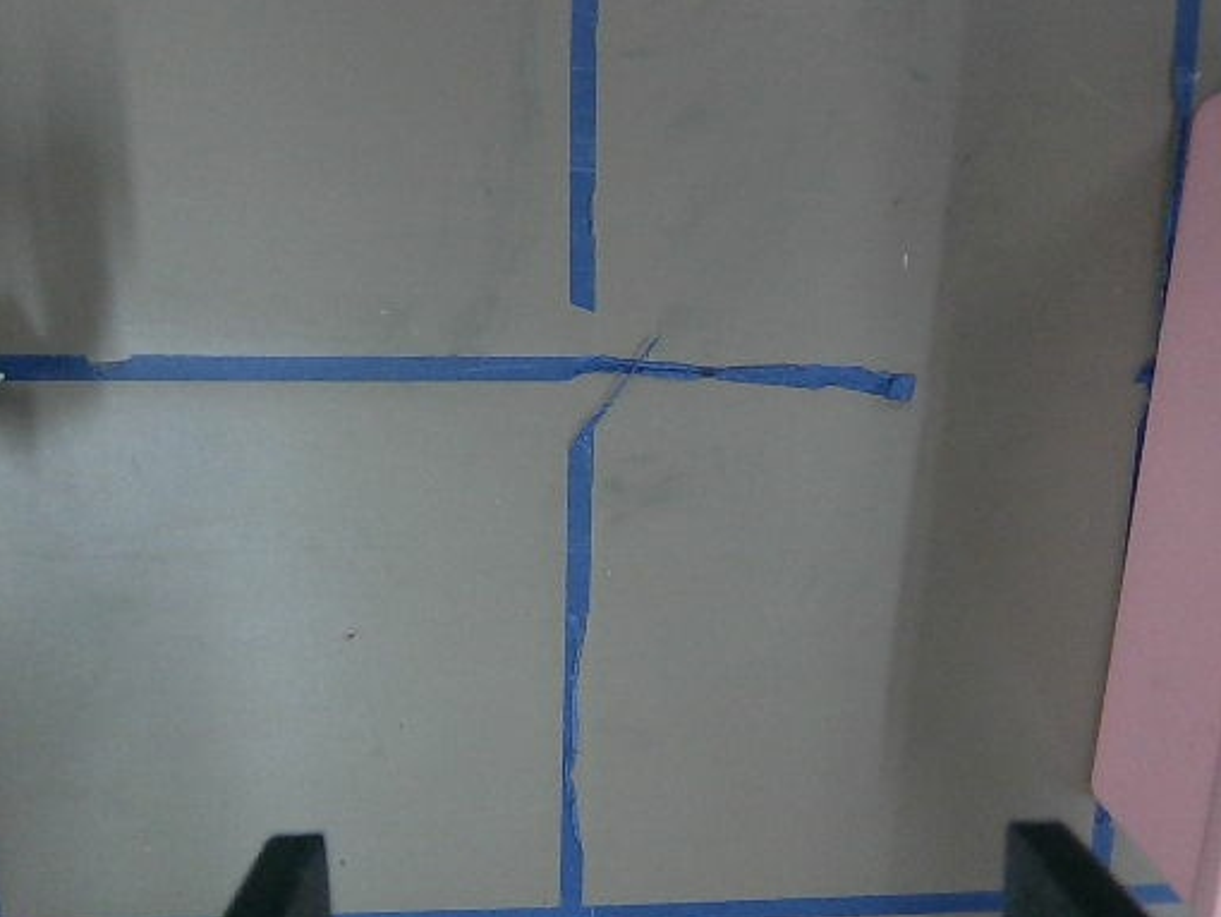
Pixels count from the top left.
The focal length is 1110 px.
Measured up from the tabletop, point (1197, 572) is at 5.4 cm.
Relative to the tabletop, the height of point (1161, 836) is 5.9 cm.
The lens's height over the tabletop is 43.3 cm.
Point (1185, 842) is 7.5 cm above the tabletop.
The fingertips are 28.7 cm off the tabletop.
